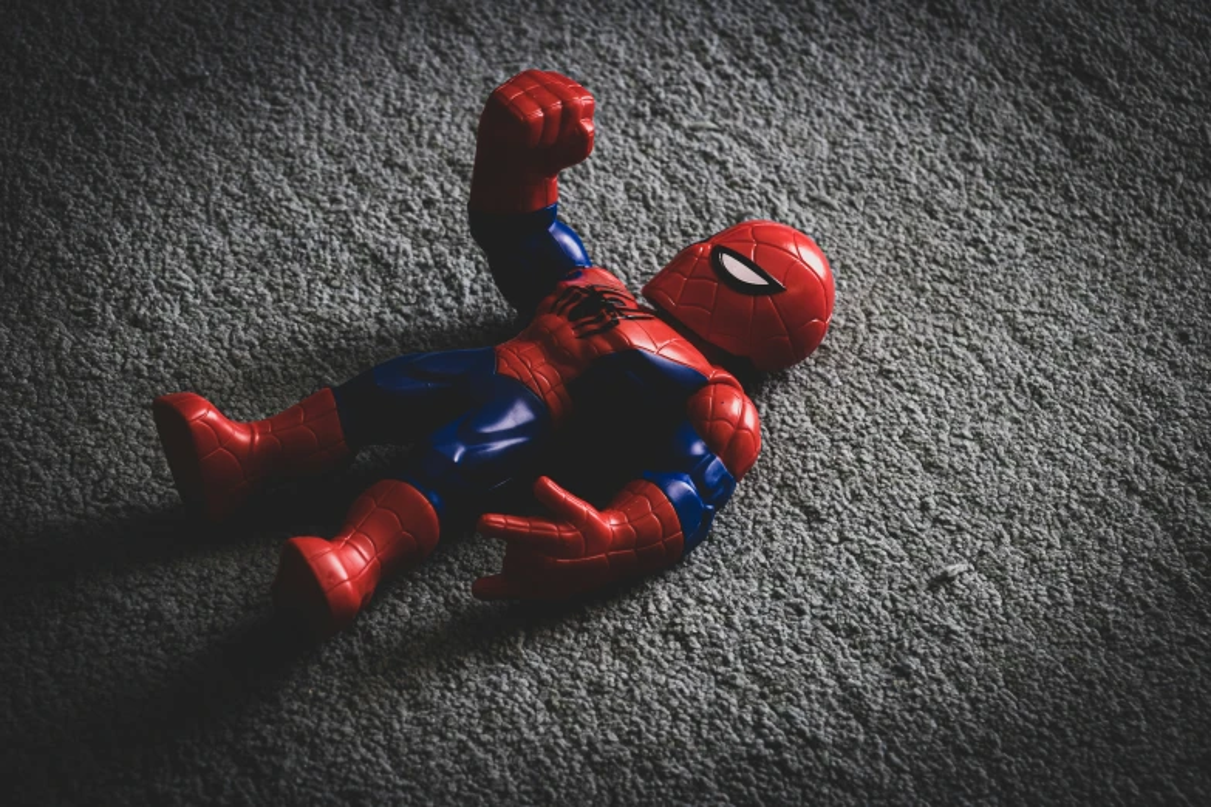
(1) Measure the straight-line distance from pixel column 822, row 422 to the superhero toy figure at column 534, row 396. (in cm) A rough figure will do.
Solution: roughly 13 centimeters
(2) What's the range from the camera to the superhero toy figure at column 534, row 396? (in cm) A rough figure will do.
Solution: 60 centimeters from the camera.
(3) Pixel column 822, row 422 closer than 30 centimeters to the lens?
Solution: No.
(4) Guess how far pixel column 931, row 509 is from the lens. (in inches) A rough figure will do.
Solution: It's about 25 inches away.
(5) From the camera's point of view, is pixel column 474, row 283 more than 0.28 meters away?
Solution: Yes.
